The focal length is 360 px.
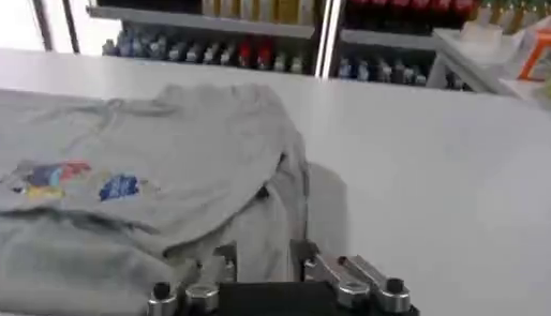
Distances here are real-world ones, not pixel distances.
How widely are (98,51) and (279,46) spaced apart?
1.237 meters

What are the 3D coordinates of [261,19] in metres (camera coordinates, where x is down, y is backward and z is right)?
(-0.513, -1.348, -0.056)

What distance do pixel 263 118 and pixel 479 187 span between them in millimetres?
266

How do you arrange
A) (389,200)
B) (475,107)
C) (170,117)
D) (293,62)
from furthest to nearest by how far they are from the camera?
(293,62) → (475,107) → (170,117) → (389,200)

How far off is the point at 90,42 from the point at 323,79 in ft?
6.367

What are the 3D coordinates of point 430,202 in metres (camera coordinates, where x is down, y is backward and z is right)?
(0.048, -0.377, 0.162)

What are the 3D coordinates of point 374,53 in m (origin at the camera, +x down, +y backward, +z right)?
(-0.440, -1.540, 0.415)

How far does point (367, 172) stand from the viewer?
41.4cm

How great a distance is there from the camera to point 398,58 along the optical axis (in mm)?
1527

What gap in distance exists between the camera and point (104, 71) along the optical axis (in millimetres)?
612

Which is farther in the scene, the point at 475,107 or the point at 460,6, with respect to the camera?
the point at 460,6

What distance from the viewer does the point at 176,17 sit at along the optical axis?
4.418 ft

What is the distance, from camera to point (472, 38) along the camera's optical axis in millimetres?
1055

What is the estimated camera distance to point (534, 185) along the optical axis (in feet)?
1.393

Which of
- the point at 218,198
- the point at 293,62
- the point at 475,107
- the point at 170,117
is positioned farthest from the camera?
the point at 293,62

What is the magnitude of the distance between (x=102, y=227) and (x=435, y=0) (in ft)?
4.417

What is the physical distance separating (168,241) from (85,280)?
0.218 feet

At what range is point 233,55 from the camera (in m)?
1.485

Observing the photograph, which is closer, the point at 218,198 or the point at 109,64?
the point at 218,198

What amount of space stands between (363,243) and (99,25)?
7.257 ft

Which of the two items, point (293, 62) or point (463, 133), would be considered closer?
point (463, 133)

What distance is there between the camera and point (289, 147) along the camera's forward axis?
39.1 centimetres

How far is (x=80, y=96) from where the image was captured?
51.3 centimetres
